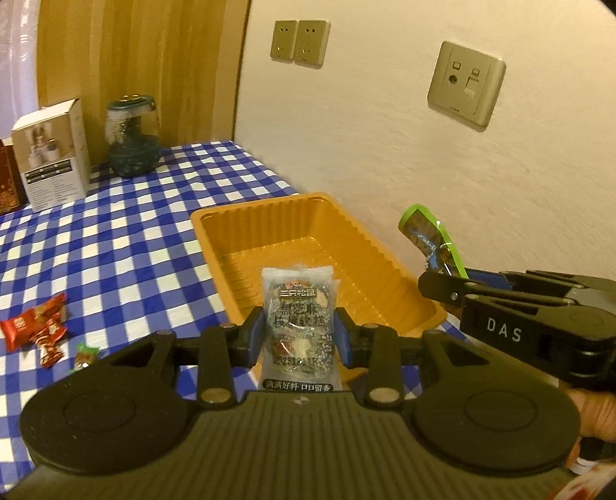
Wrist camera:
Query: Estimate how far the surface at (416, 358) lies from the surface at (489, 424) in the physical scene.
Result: About 5 cm.
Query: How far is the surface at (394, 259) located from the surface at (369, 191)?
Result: About 13 cm.
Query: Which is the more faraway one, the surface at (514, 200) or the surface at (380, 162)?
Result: The surface at (380, 162).
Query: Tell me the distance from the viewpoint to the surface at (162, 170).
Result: About 55 cm.
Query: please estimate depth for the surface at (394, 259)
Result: About 34 cm.
